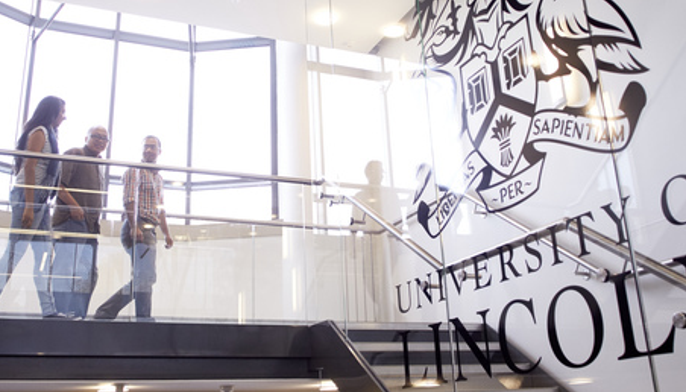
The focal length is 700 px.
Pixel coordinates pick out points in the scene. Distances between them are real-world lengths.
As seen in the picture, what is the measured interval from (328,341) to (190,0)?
13.0 ft

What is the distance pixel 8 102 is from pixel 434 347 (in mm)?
8283

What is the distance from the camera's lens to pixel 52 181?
17.4 feet

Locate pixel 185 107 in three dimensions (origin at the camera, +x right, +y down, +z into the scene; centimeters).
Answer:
(-243, -137, 1066)

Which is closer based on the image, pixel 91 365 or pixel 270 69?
pixel 91 365

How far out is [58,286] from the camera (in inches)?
193

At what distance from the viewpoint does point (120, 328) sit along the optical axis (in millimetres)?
4886

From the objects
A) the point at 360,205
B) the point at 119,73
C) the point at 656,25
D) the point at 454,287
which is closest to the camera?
the point at 656,25

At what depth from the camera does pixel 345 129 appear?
180 inches

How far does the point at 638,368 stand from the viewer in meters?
2.11

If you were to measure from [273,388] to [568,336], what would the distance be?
523cm

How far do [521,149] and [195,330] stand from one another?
3147 millimetres

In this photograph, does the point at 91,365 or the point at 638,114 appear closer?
the point at 638,114

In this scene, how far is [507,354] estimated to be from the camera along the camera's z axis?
8.88ft

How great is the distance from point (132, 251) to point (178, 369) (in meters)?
0.96

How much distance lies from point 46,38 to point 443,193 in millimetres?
8602

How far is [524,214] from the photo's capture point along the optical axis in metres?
2.69

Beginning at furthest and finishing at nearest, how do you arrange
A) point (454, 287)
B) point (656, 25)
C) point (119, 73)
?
1. point (119, 73)
2. point (454, 287)
3. point (656, 25)

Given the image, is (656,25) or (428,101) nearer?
(656,25)

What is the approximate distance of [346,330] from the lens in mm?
4448

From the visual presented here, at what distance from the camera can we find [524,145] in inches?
107

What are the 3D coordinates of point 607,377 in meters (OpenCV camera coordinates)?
(0.83, 0.57, 2.23)

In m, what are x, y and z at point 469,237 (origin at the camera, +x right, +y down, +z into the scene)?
(0.55, 0.18, 3.02)
